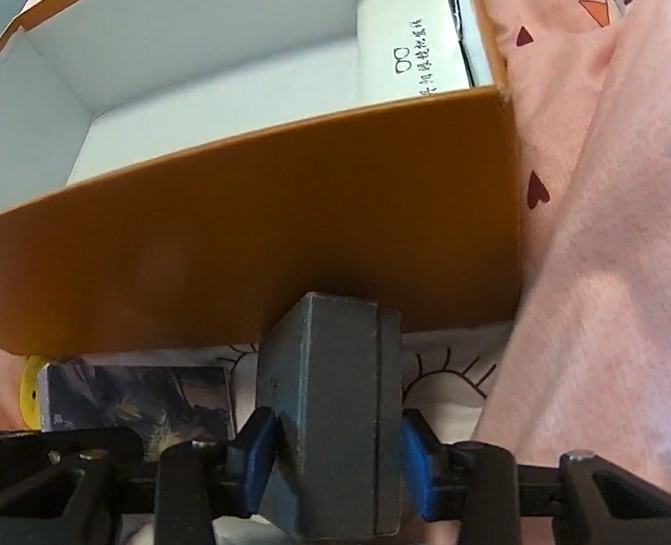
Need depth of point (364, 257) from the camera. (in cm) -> Point (364, 257) sits about 16.0 centimeters away.
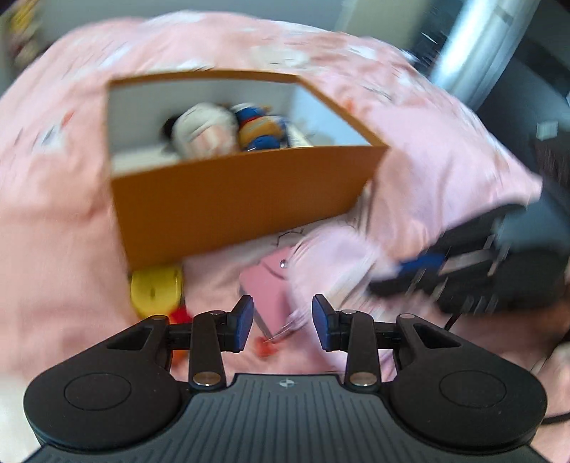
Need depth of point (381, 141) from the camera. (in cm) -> Point (381, 141) sits about 29.3 centimeters away.
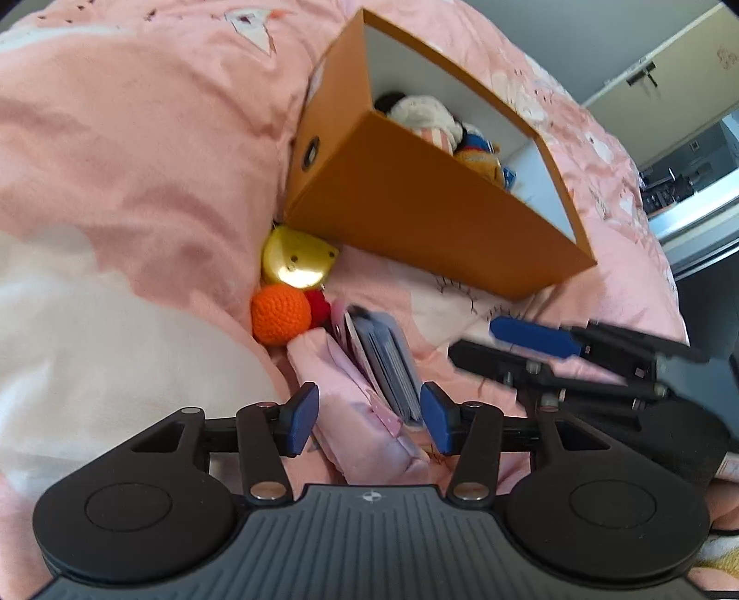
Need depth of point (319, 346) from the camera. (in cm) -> Point (319, 346) sits about 20.2 centimeters away.
